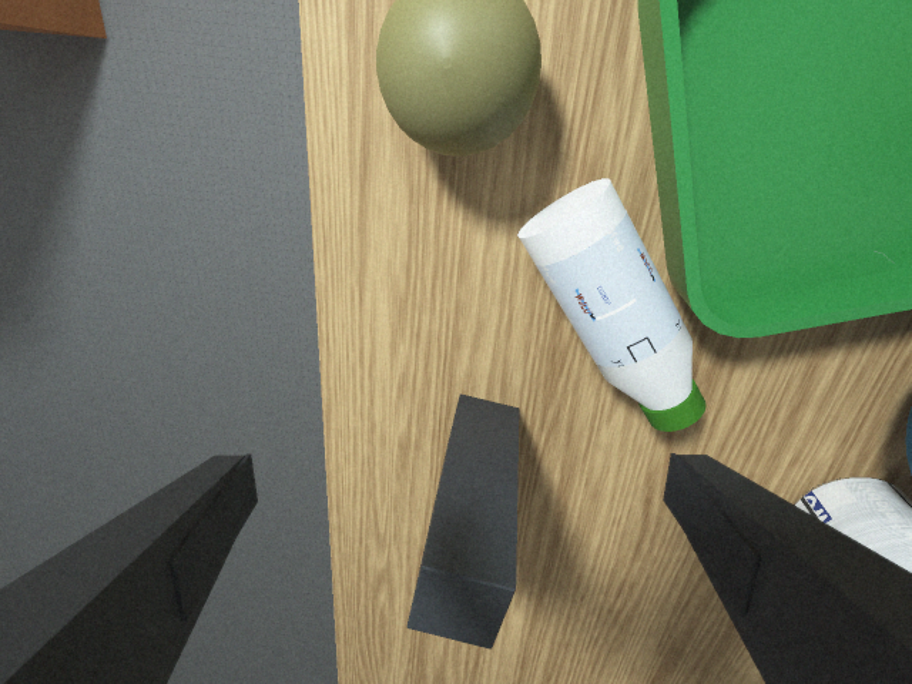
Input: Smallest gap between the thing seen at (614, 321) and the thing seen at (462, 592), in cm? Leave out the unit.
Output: 5.7
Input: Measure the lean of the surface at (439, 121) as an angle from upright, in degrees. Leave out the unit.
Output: 54
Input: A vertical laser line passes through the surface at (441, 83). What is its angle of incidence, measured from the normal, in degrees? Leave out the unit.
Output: 10
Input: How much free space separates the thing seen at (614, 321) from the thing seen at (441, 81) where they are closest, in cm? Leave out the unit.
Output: 3.9
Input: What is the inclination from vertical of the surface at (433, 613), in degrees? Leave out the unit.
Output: 90
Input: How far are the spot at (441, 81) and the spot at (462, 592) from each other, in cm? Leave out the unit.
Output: 18.9
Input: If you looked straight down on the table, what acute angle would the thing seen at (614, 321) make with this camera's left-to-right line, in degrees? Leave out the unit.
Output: 56
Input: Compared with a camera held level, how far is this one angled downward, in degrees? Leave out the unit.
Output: 62
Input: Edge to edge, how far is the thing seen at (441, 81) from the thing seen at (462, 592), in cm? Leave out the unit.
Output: 14.0
